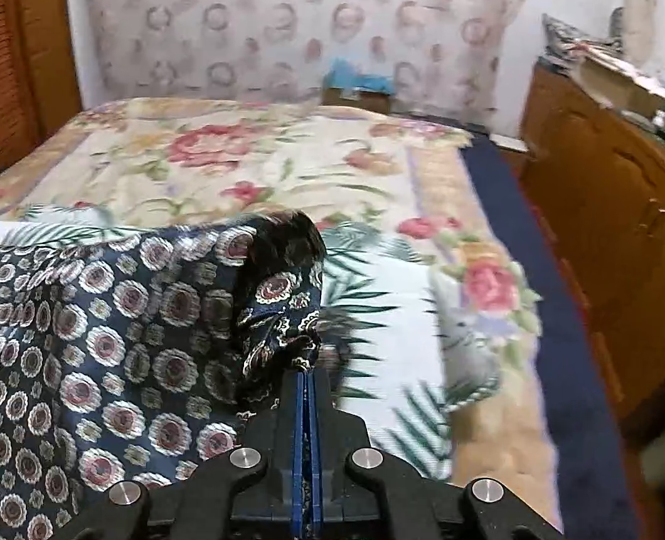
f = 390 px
What depth does the camera see point (558, 147) at? No need to be exact. Tell me briefly. Answer: Close to 56 in.
From the camera, how far is point (320, 153)? No need to be exact. Tell me briefly. Answer: It's roughly 40 in from the lens.
What's the camera depth reading for point (381, 226)? No need to be exact. Tell me briefly. Answer: I'd say 32 in.
